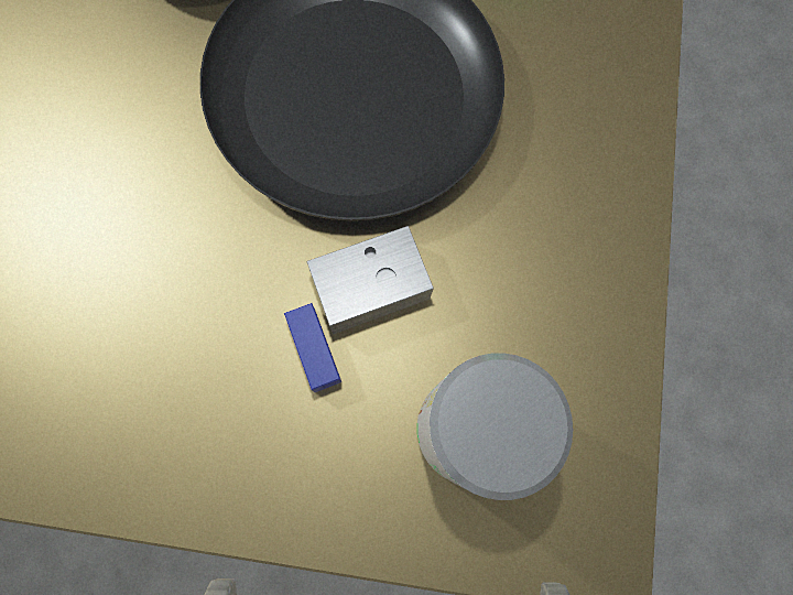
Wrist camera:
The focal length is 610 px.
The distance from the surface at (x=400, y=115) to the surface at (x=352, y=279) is 0.14 m.
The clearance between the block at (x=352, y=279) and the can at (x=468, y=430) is 0.06 m.
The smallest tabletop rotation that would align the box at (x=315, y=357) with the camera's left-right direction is 69 deg.
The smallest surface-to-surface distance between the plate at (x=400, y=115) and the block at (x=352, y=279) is 0.01 m.
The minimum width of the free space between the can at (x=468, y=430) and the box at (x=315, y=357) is 0.06 m.
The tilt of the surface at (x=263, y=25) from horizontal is 25 deg.
